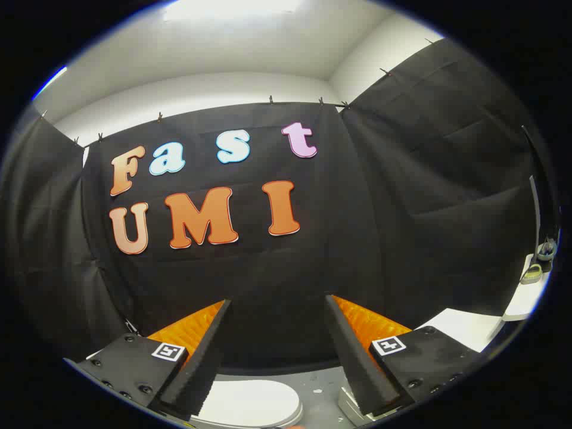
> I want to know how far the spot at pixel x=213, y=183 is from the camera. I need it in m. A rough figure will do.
The depth is 1.02 m.
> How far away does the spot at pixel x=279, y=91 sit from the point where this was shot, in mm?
I'd say 1491 mm.
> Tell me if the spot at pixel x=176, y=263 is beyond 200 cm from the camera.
Nope.
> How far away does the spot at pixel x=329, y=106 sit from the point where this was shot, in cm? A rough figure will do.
Around 140 cm.
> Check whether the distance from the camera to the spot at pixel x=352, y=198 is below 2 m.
Yep.
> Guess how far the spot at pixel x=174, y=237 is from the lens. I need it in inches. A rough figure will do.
Looks like 36 in.
